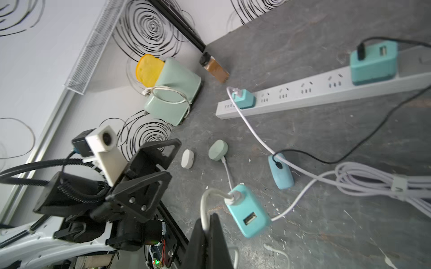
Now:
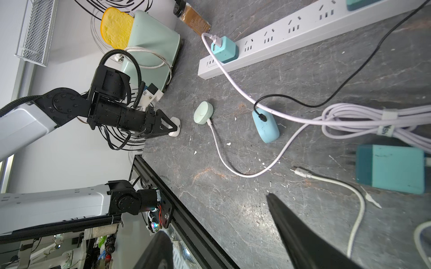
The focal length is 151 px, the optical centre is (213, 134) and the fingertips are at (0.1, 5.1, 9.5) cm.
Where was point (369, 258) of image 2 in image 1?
out of view
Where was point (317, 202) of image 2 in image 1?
[334, 259]
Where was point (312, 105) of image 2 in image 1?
[325, 161]
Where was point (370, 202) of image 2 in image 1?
[389, 266]
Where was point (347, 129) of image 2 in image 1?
[360, 188]
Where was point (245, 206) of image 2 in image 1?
[257, 253]
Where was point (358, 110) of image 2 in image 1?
[370, 171]
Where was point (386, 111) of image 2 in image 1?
[396, 176]
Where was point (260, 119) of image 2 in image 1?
[276, 166]
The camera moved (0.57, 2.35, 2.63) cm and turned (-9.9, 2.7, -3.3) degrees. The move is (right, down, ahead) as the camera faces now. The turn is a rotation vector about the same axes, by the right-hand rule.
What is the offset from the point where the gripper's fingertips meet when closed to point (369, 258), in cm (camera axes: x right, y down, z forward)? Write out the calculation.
In image 1: out of view, so can't triangulate
Estimated depth ≈ 17.1 cm
Right of the camera ≈ 17.7 cm
Down from the camera ≈ 13.2 cm
From the fingertips = (right, down, depth) - fingertips = (17.7, 13.2, 17.1) - (0.1, 5.1, 9.5) = (17.6, 8.1, 7.6) cm
Between the fingers? no
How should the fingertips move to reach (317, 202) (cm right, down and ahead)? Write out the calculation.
In image 1: (334, 259)
Lens distortion: small, but non-square pixels can throw off triangulation
Estimated depth ≈ 21.4 cm
Right of the camera ≈ 14.8 cm
Down from the camera ≈ 9.1 cm
From the fingertips = (right, down, depth) - fingertips = (14.8, 9.1, 21.4) - (0.1, 5.1, 9.5) = (14.7, 4.0, 11.9) cm
Between the fingers? no
